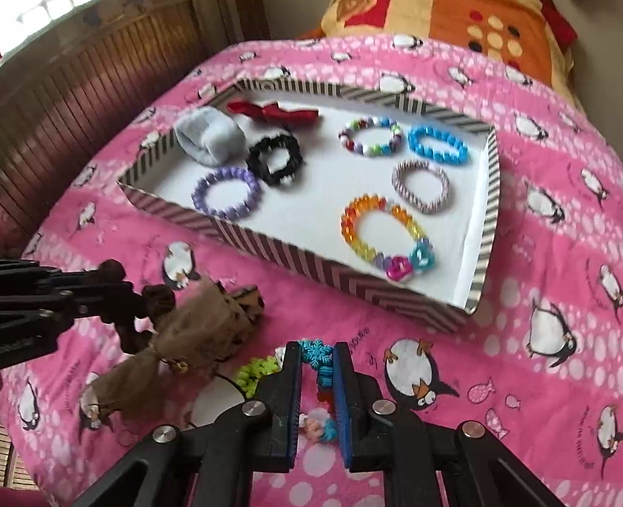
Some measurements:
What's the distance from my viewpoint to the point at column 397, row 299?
It's 16.4 centimetres away.

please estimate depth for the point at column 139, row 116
It's roughly 40.6 centimetres from the lens.

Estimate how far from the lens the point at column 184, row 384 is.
16.6 centimetres from the camera.

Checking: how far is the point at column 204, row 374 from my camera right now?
It's about 17.0 centimetres away.

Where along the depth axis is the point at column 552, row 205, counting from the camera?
It's roughly 22.2 centimetres from the lens.

